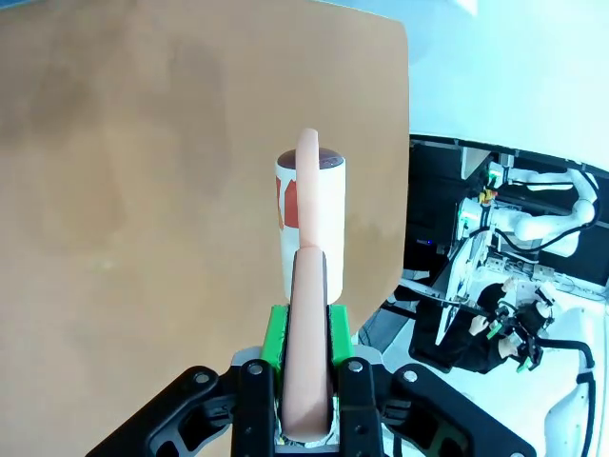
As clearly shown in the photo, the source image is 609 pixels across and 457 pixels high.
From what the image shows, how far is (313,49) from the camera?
0.379 m

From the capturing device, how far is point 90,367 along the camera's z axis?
0.248 m

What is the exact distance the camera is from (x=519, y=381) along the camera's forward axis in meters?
2.462

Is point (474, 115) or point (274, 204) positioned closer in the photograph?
point (274, 204)

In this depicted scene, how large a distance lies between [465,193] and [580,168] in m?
0.679

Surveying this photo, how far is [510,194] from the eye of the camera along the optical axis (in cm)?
198.7

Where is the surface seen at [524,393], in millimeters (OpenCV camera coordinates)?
(1958, 1410, 2379)

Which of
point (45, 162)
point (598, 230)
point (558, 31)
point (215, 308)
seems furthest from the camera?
point (598, 230)

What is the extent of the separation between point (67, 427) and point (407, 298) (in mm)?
2371

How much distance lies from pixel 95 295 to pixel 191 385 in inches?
7.95

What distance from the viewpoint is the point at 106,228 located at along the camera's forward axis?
0.241m

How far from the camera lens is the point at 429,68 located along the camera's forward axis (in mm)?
1060

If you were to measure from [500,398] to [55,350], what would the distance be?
3.243 metres

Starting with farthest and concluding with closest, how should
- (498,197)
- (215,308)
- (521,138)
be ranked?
(498,197), (521,138), (215,308)

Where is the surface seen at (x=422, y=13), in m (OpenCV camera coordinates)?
(0.406, -0.756, 0.967)

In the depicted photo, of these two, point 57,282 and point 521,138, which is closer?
point 57,282

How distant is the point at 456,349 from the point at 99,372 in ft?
7.145

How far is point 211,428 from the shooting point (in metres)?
0.098

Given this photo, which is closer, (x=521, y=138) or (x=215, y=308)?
(x=215, y=308)

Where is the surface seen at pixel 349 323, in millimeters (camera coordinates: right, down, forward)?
(88, 169, 637)

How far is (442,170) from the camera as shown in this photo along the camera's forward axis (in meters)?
1.534

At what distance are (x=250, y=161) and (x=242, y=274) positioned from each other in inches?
4.89

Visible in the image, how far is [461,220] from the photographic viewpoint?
61.51 inches
